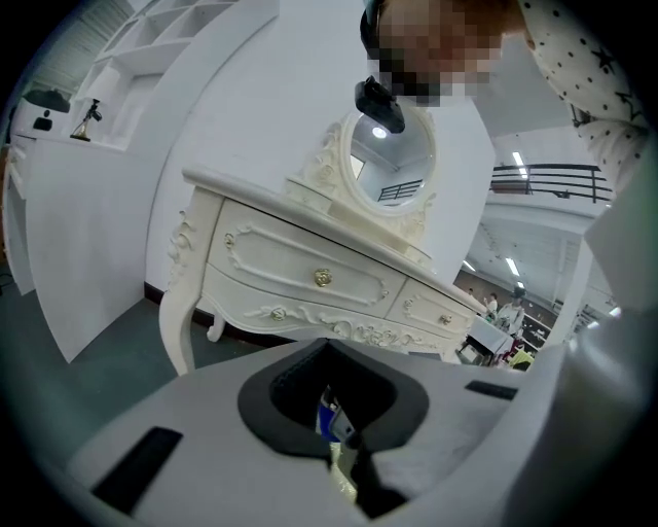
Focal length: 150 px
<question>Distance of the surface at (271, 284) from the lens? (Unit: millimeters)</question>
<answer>247 millimeters</answer>
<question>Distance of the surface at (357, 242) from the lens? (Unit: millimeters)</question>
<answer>254 millimeters</answer>
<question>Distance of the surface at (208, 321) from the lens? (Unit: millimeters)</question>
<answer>689 millimeters</answer>
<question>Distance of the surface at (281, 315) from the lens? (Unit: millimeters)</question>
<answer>263 millimeters</answer>
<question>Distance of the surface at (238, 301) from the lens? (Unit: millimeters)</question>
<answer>246 millimeters</answer>
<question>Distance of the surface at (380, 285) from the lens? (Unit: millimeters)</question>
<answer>321 millimeters</answer>
